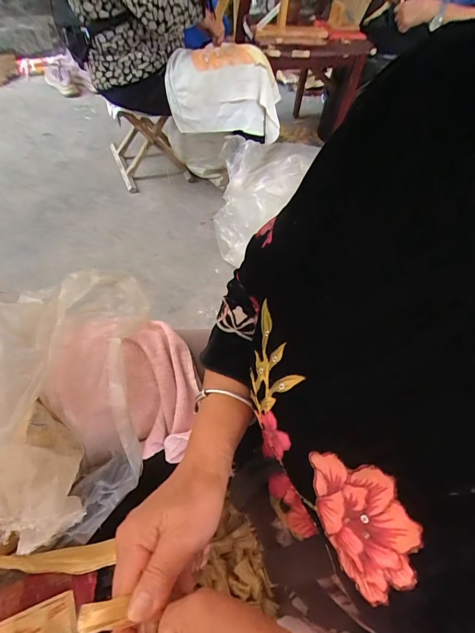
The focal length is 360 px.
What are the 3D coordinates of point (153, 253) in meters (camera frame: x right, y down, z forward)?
(-0.272, -0.203, 1.158)

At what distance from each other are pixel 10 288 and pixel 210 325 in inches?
23.59

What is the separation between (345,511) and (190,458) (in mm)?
123

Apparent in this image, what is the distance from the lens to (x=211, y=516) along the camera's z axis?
0.823 feet

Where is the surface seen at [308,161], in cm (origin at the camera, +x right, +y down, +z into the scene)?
(21.4, -46.8, 107.6)

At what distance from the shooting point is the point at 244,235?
3.297 feet

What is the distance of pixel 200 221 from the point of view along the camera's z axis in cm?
126.9

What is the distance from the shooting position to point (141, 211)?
4.243 feet

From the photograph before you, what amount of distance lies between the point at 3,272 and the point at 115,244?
0.34 metres

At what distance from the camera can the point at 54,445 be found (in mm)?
424

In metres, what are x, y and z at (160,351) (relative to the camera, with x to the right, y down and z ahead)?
(-0.095, 0.044, 0.442)

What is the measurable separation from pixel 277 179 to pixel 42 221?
813 mm

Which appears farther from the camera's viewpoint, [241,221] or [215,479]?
[241,221]

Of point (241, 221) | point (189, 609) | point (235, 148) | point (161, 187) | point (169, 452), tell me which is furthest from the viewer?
point (161, 187)

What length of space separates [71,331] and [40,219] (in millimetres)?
1003

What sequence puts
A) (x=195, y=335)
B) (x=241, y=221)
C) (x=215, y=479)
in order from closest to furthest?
1. (x=215, y=479)
2. (x=195, y=335)
3. (x=241, y=221)

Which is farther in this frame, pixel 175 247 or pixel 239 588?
pixel 175 247

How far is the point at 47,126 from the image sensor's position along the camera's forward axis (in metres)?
1.66

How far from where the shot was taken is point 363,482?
0.21 m

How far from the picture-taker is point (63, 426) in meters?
0.44

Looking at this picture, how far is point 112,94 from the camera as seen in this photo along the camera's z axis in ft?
3.49

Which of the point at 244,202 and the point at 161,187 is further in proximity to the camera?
the point at 161,187

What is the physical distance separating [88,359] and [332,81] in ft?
5.31
